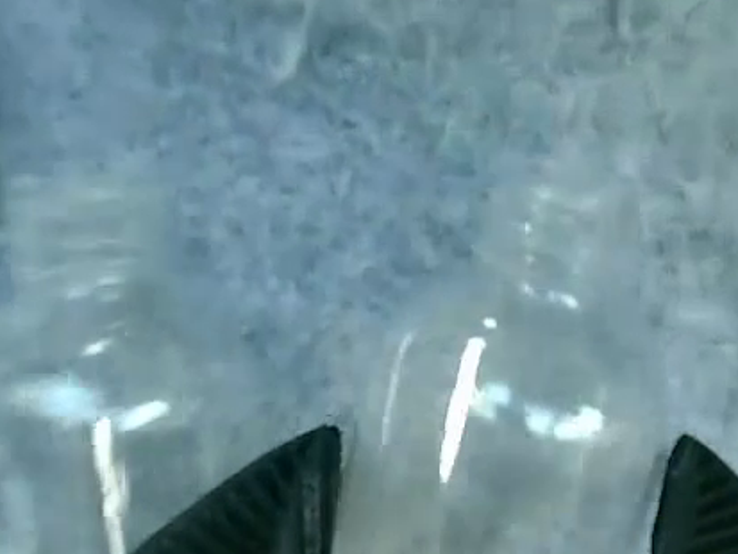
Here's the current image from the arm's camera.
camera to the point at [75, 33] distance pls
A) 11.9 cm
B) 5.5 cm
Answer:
A
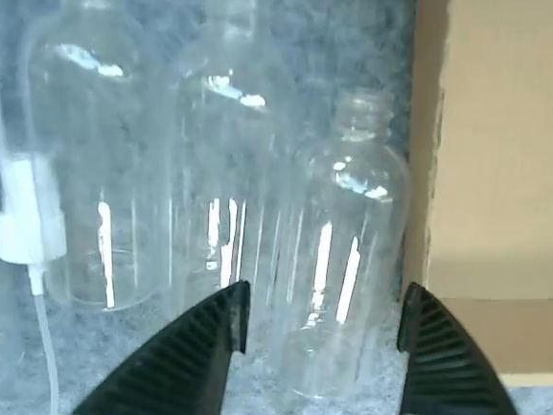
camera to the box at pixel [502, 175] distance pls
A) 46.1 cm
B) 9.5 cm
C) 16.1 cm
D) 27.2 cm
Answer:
C
